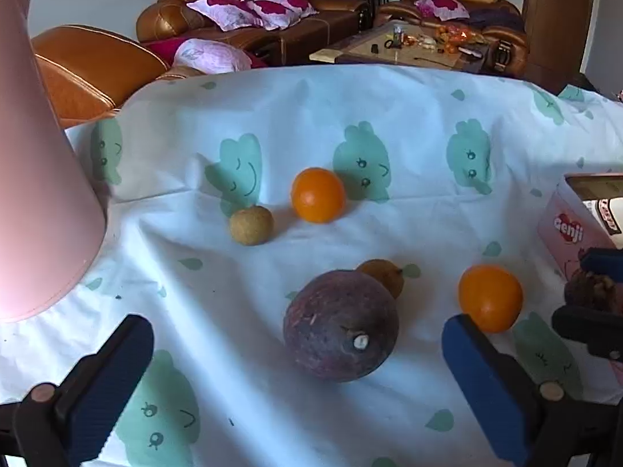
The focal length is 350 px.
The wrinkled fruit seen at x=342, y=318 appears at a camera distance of 13.0 centimeters.
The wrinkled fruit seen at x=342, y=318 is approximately 4.8 centimeters in width.
